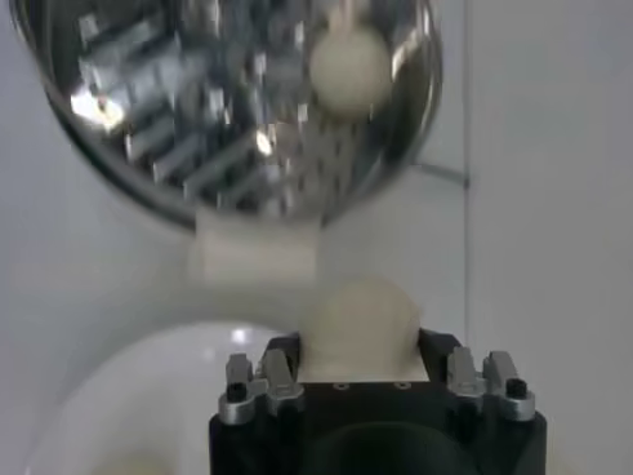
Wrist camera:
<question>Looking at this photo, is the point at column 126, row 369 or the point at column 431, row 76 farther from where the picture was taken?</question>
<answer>the point at column 126, row 369</answer>
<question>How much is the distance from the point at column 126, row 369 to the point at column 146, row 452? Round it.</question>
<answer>approx. 0.09 metres</answer>
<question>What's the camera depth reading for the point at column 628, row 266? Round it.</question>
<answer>approx. 0.61 metres</answer>
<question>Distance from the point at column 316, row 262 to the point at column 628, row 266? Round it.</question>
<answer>approx. 0.56 metres</answer>
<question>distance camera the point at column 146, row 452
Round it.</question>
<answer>approx. 0.42 metres</answer>
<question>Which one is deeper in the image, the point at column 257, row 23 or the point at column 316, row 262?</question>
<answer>the point at column 257, row 23</answer>
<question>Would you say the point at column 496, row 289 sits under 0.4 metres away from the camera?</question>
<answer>no</answer>
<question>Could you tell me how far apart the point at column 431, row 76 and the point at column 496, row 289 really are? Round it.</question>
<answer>approx. 0.33 metres</answer>
